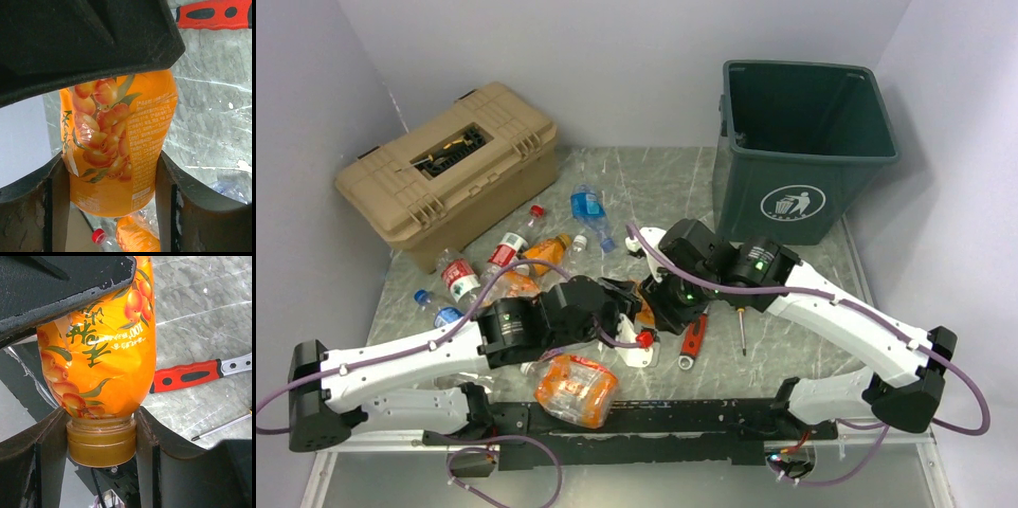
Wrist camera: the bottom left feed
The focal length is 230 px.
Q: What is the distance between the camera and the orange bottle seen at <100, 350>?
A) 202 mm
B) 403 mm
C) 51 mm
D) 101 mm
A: D
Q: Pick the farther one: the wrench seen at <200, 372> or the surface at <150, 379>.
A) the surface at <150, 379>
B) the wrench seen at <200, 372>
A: B
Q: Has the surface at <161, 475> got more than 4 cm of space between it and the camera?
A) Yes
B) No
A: A
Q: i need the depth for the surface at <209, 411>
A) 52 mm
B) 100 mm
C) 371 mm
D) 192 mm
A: C
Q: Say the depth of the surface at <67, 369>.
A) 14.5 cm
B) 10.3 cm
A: B
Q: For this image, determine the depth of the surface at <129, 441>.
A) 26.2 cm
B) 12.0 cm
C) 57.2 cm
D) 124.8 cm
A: B
